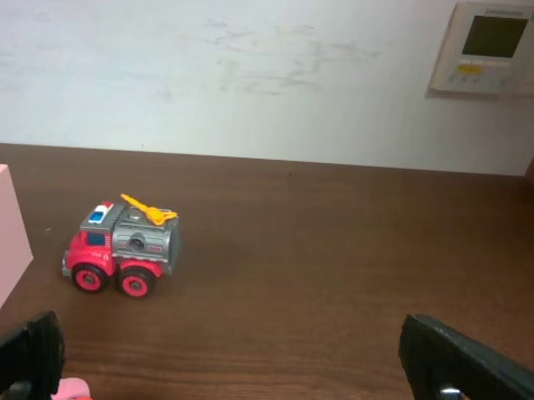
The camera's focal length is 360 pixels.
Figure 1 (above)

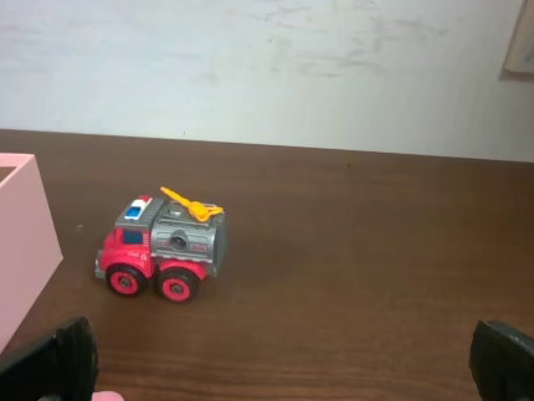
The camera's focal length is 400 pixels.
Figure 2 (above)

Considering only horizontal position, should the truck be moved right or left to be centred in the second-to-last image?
right
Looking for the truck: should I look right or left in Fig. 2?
left
